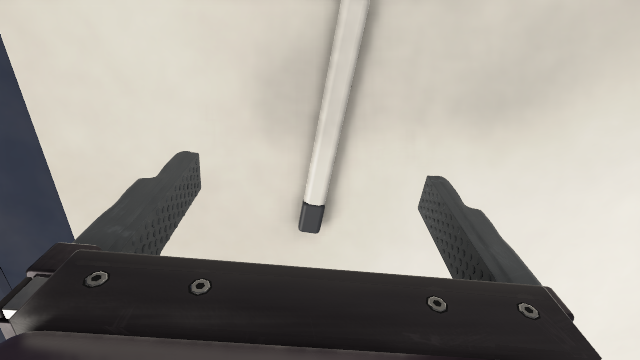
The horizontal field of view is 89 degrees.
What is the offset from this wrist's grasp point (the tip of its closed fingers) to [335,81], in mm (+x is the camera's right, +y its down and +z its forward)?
(12, -53, 12)

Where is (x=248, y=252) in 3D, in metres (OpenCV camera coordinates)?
(-0.052, 0.053, 0.241)

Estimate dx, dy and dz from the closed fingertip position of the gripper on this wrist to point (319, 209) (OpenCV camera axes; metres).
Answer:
(0.003, 0.018, 0.048)

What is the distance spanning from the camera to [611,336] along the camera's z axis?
0.943ft

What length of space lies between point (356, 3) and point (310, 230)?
13.6cm

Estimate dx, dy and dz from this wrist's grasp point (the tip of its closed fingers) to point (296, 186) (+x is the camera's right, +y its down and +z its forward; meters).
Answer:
(-0.012, 0.003, 0.052)

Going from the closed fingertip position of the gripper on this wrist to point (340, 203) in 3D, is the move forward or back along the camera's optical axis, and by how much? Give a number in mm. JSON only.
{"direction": "forward", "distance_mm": 59}

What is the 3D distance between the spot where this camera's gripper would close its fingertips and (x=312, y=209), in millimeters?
51

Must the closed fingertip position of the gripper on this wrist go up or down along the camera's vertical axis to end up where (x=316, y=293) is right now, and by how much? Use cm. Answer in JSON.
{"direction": "down", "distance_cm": 2.3}

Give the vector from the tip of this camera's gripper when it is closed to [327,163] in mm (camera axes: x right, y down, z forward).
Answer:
(8, -11, 34)

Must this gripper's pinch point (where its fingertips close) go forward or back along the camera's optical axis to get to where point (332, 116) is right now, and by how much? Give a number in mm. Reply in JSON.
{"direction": "forward", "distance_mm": 20}

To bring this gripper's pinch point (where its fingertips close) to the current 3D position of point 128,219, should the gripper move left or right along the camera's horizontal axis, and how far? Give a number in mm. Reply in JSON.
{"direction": "left", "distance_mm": 57}

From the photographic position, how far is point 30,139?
0.203 m

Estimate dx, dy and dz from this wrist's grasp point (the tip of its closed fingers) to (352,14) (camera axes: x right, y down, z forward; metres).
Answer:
(0.019, -0.082, -0.003)

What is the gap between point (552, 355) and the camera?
6.3 centimetres

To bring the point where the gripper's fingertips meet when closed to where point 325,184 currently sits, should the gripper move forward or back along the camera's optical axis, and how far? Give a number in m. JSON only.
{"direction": "forward", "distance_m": 0.041}

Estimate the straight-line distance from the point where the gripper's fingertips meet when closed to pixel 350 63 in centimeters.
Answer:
6.5

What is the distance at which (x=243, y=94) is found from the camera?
0.188 metres
